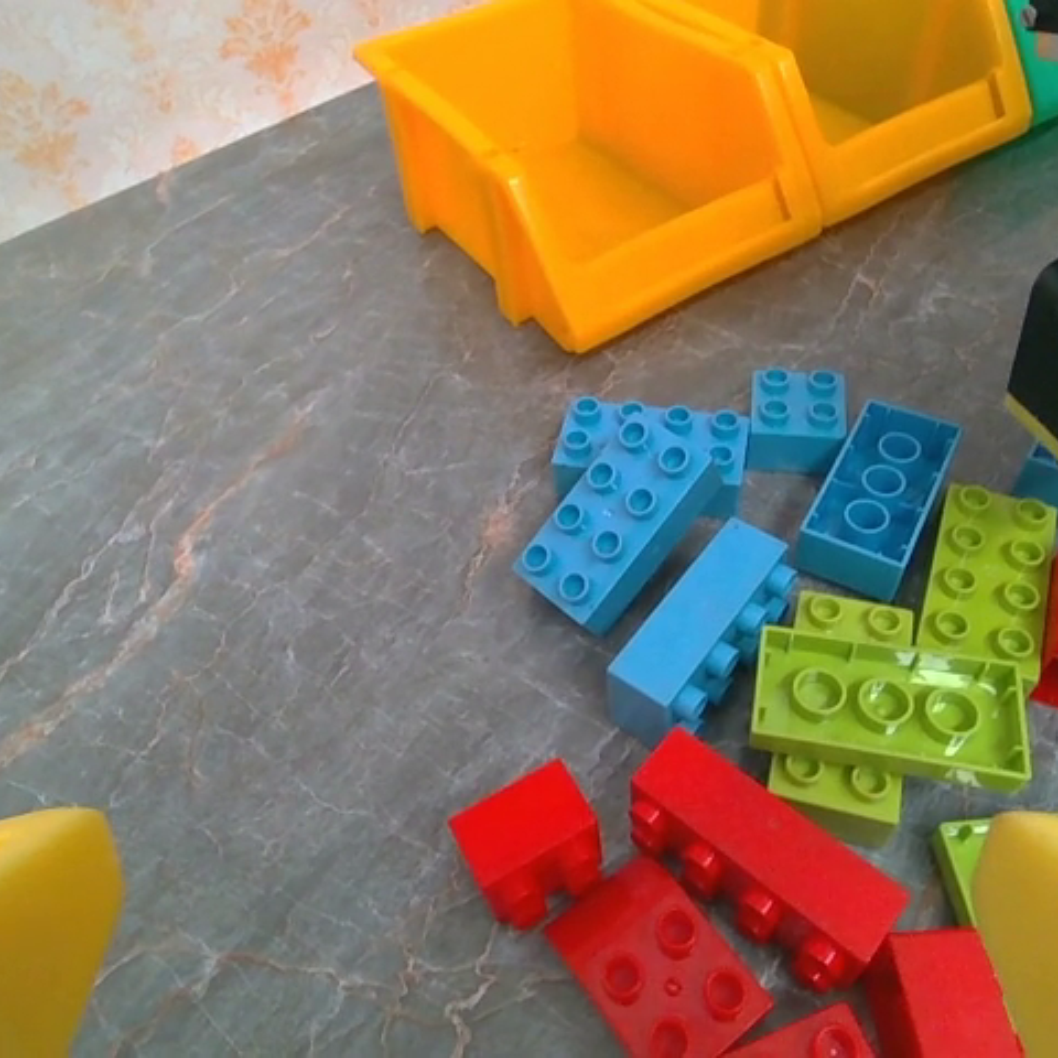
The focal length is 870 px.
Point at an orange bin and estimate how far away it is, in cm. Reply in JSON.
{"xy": [600, 148], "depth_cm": 44.7}
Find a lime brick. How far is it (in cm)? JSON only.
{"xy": [929, 715], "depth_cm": 21.2}
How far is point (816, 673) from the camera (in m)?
0.224
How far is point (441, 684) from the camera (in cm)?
26.7
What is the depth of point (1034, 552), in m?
0.251
